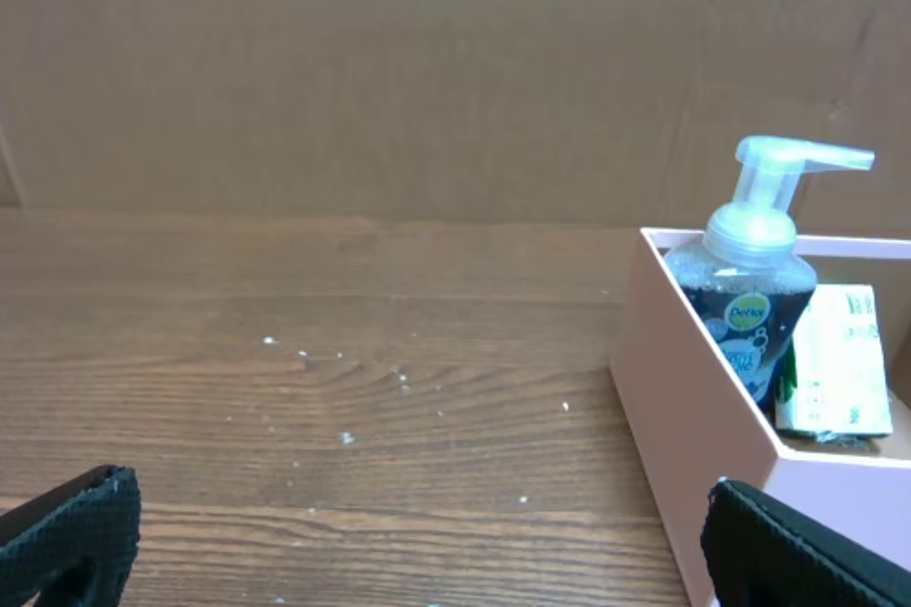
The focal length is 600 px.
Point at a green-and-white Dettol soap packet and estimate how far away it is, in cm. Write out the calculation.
Location: (833, 389)
Opposite edges: (834, 285), (834, 433)
Apparent size = 433 - 285 = 148 px
True size ≈ 8.5 cm
Depth = focal length · true size / apparent size = 600 · 8.5 / 148 = 34.5 cm
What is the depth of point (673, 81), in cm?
54.8
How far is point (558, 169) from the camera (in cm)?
59.3
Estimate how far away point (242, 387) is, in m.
0.38
